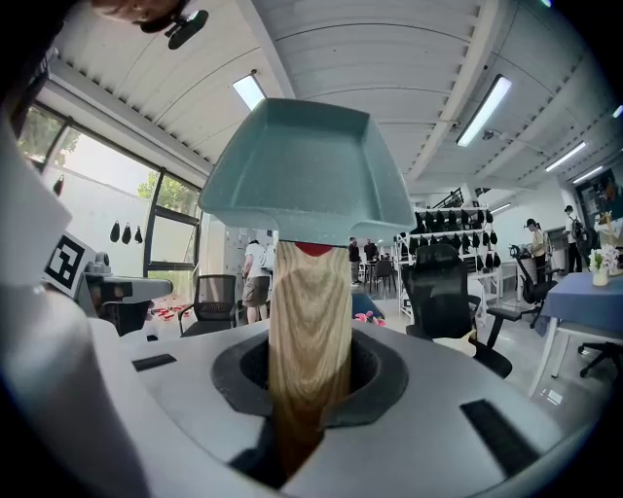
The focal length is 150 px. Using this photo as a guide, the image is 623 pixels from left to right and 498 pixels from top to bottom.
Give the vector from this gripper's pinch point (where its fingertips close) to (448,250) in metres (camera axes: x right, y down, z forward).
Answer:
(0.983, -0.012, 0.738)

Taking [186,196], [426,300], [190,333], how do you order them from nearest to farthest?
[426,300], [190,333], [186,196]

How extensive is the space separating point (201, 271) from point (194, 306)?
112.1cm

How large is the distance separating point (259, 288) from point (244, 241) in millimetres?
1096

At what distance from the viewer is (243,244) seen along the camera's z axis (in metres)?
2.650

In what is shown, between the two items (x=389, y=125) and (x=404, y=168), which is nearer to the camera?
(x=389, y=125)

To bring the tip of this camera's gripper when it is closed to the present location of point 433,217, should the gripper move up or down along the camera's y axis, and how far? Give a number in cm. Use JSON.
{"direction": "up", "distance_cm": 51.5}

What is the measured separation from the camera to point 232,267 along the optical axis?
2287 mm

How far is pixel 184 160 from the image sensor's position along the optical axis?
5.855ft

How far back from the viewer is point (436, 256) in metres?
0.866

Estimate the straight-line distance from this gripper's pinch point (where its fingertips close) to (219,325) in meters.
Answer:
1.695

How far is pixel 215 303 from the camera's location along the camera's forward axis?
1.447 metres

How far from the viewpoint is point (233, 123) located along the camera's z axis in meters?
1.479

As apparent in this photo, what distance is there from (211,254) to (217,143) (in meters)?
1.797

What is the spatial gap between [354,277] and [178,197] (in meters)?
5.018

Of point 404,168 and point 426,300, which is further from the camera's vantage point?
point 404,168

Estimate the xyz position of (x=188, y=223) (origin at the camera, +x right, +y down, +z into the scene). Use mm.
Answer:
(-2291, -398, 2238)

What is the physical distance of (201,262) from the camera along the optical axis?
7.466 feet

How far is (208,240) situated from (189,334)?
67.16 inches

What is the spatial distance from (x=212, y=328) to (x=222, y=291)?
1.473 ft

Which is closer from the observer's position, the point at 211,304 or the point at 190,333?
the point at 190,333

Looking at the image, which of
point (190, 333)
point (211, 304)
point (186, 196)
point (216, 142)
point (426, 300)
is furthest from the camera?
point (186, 196)

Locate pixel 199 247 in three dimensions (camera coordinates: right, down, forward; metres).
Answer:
(-2.172, 0.053, 2.419)

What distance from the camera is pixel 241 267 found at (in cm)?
251.4

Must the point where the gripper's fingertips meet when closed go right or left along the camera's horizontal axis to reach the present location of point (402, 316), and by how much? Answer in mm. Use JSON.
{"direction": "right", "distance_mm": 1631}

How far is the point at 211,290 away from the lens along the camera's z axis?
150.6cm

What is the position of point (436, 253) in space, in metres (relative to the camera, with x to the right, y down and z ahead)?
(0.876, 0.061, 0.867)
